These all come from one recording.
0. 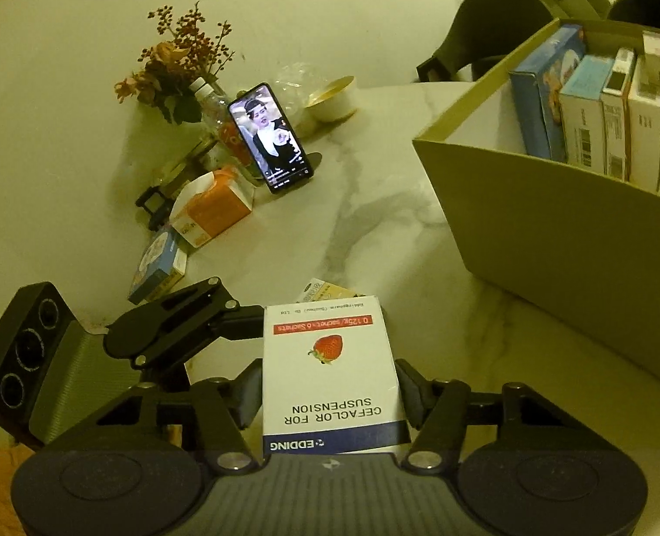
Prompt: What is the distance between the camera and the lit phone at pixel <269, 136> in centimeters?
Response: Seen from the camera, the lit phone at pixel <269, 136> lies at a depth of 42.2 centimetres.

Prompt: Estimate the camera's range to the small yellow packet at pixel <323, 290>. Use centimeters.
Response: The small yellow packet at pixel <323, 290> appears at a camera distance of 26.8 centimetres.

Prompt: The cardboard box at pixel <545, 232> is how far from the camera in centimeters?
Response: In this image, the depth of the cardboard box at pixel <545, 232> is roughly 11.8 centimetres.

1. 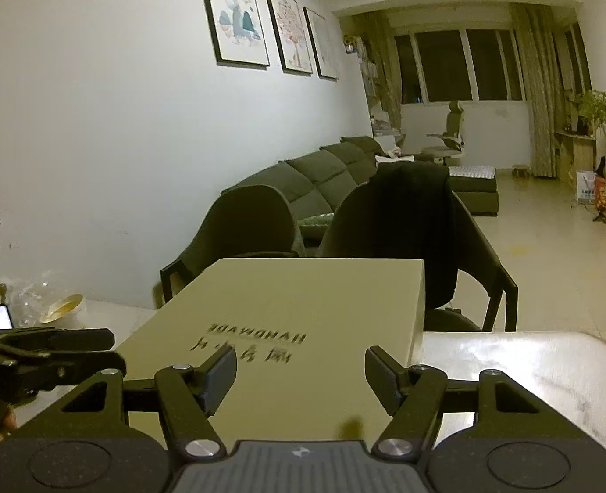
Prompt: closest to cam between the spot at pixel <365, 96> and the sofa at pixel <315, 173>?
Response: Comparing how far the spot at pixel <365, 96> and the sofa at pixel <315, 173> are from the camera, the nearer is the sofa at pixel <315, 173>.

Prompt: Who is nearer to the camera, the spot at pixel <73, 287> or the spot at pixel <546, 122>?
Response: Comparing the spot at pixel <73, 287> and the spot at pixel <546, 122>, the smaller distance from the camera belongs to the spot at pixel <73, 287>.

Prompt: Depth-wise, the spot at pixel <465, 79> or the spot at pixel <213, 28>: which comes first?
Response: When the spot at pixel <465, 79> and the spot at pixel <213, 28> are compared by distance to the camera, the closer is the spot at pixel <213, 28>.

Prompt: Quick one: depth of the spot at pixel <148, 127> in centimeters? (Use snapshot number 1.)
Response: The distance from the camera to the spot at pixel <148, 127> is 106.6 centimetres.

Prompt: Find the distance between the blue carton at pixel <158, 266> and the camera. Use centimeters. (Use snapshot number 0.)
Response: The camera is separated from the blue carton at pixel <158, 266> by 45.4 centimetres.

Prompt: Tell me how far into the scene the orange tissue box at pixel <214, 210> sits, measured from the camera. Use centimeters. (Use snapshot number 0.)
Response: The estimated depth of the orange tissue box at pixel <214, 210> from the camera is 46.5 centimetres.

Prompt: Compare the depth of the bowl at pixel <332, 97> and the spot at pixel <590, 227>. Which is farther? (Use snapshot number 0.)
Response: Comparing the bowl at pixel <332, 97> with the spot at pixel <590, 227>, the object at greater depth is the bowl at pixel <332, 97>.

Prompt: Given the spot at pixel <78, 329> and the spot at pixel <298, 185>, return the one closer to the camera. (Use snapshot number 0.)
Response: Comparing the spot at pixel <78, 329> and the spot at pixel <298, 185>, the smaller distance from the camera belongs to the spot at pixel <78, 329>.

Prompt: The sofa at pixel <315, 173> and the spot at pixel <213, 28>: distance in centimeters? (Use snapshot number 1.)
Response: The sofa at pixel <315, 173> and the spot at pixel <213, 28> are 101.2 centimetres apart.

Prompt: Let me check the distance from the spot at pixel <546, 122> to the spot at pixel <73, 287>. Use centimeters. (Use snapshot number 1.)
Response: The straight-line distance between the spot at pixel <546, 122> and the spot at pixel <73, 287> is 485.4 centimetres.

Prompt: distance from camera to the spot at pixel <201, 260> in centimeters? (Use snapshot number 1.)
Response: The camera's distance to the spot at pixel <201, 260> comes out to 117.3 centimetres.

